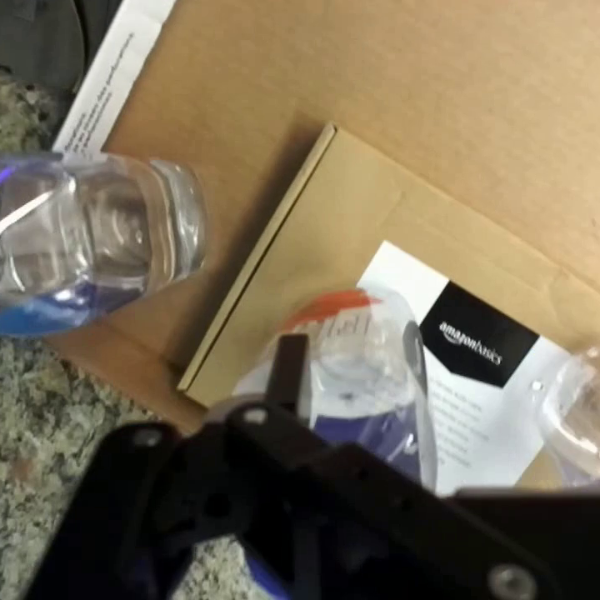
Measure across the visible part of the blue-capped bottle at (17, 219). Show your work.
True size ≈ 6.2 cm
Endpoints: (17, 155), (17, 335)
Apparent size = 335 - 155 = 180 px
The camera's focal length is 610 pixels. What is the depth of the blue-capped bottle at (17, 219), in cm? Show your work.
Distance = focal length * true size / apparent size = 610 * 6.2 / 180 = 21.0 cm
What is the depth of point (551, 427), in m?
0.322
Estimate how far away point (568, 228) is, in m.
0.324
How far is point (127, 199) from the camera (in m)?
0.245
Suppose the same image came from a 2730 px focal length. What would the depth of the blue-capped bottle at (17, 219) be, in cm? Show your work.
Distance = focal length * true size / apparent size = 2730 * 6.2 / 180 = 94.0 cm
